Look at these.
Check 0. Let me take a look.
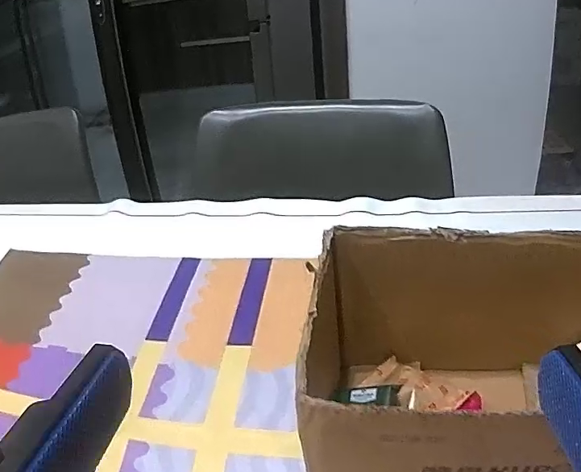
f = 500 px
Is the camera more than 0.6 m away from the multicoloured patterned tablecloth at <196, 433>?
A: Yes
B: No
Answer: B: No
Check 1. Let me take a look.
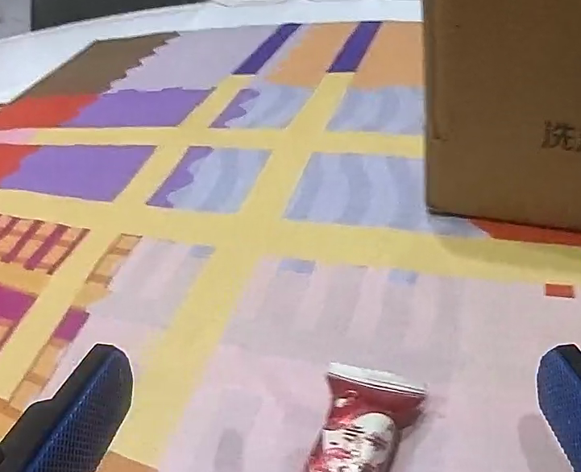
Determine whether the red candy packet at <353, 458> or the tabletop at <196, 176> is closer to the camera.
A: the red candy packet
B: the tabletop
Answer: A: the red candy packet
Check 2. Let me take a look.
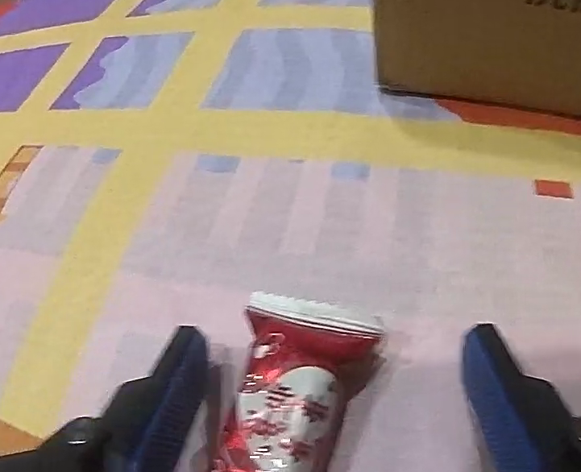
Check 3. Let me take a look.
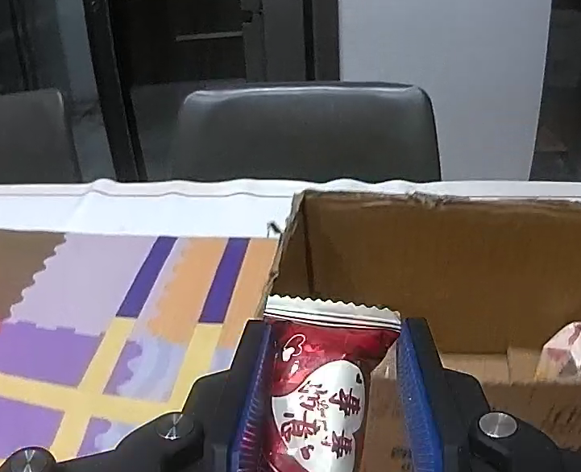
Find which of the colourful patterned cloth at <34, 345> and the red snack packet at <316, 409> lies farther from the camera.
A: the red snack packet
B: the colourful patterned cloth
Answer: B: the colourful patterned cloth
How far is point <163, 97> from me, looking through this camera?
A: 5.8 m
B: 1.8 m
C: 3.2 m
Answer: C: 3.2 m
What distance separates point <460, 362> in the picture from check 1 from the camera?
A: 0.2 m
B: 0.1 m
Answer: A: 0.2 m
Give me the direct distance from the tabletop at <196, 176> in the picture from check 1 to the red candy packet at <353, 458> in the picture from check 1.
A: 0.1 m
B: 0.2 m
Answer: B: 0.2 m
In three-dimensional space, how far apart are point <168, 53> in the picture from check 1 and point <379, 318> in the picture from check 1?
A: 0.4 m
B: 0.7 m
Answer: A: 0.4 m
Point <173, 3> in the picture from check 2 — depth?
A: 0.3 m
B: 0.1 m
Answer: A: 0.3 m
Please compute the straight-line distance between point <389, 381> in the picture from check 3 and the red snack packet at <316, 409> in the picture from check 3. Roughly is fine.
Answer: 0.1 m.
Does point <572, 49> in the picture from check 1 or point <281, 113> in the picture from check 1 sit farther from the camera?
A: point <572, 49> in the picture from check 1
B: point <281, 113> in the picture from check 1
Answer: B: point <281, 113> in the picture from check 1
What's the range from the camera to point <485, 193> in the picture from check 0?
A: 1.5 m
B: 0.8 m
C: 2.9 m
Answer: A: 1.5 m
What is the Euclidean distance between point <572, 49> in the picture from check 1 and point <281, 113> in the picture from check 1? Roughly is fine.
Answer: 0.2 m.
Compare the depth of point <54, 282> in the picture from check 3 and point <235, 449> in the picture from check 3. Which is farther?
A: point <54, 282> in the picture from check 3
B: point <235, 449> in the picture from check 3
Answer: A: point <54, 282> in the picture from check 3
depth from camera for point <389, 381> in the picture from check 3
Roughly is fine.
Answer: 0.2 m.
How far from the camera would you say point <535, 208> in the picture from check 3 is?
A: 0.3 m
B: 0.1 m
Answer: A: 0.3 m
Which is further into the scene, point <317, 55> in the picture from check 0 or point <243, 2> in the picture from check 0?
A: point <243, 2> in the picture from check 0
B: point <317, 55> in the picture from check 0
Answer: A: point <243, 2> in the picture from check 0
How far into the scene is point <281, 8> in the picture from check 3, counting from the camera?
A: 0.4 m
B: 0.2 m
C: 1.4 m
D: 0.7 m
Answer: C: 1.4 m
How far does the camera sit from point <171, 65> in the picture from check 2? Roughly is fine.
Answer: 0.2 m.
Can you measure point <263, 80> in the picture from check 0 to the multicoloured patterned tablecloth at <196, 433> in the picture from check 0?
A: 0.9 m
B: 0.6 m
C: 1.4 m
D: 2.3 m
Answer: C: 1.4 m
